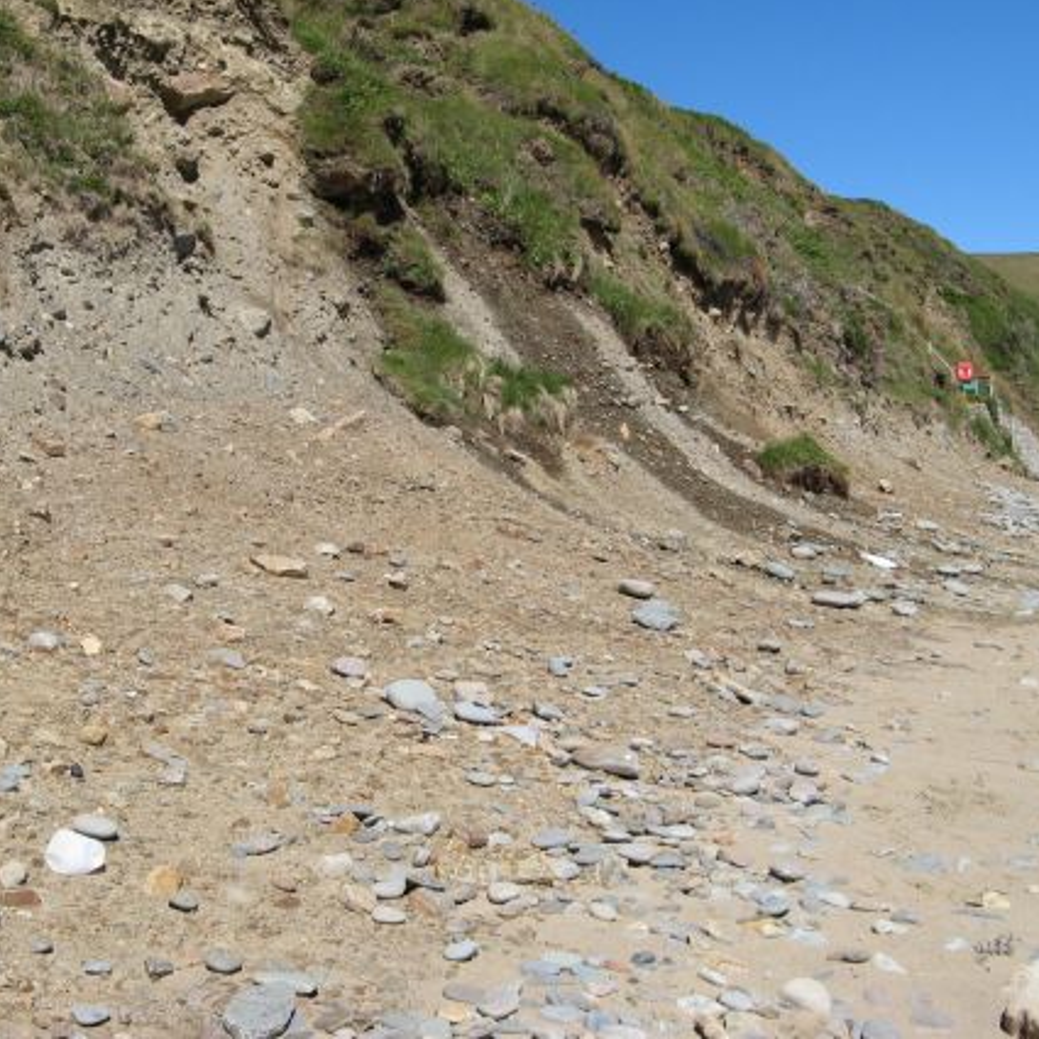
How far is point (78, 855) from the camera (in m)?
5.977
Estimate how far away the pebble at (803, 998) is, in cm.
556.1
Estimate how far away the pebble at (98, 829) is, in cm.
619.9
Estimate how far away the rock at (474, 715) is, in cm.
856.2
